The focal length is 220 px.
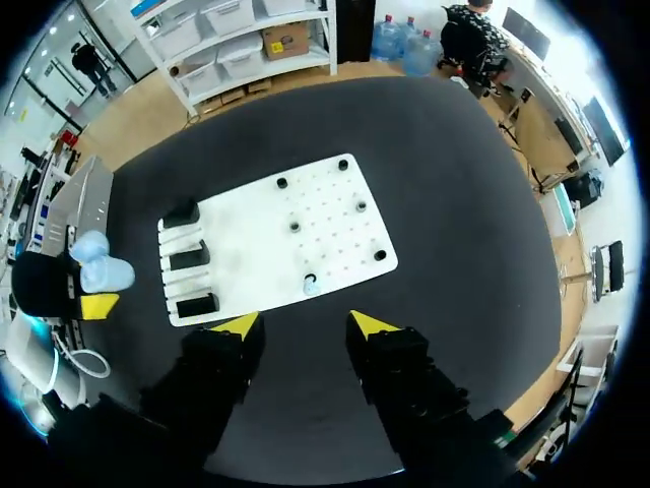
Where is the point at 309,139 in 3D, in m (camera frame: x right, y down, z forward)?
(-0.005, -0.140, 0.286)

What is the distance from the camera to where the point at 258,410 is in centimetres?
20.1

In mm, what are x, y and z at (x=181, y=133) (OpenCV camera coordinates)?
(-249, -197, 318)

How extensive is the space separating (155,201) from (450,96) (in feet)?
1.94

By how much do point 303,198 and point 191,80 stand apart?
1.52 meters

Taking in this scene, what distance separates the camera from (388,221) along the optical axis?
24.8cm

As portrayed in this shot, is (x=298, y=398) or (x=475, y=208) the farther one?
(x=475, y=208)

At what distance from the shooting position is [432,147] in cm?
27.2

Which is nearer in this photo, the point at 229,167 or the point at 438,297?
the point at 438,297

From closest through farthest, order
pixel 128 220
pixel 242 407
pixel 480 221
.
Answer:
pixel 242 407, pixel 480 221, pixel 128 220

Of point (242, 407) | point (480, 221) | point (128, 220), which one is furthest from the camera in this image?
point (128, 220)

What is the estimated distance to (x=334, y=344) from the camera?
0.717ft

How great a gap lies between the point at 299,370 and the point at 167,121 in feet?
6.83

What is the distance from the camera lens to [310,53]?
1.20 m

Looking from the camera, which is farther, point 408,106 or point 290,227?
point 408,106

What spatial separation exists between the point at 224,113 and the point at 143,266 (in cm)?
29.6

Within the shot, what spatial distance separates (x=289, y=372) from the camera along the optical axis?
0.699 ft

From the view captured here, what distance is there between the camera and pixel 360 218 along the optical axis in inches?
9.66

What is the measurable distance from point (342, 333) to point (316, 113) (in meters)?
0.31

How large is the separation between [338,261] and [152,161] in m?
0.38

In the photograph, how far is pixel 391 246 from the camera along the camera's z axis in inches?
9.24

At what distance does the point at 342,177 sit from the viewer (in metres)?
0.26

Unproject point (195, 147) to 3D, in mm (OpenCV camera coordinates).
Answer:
(-198, -152, 303)
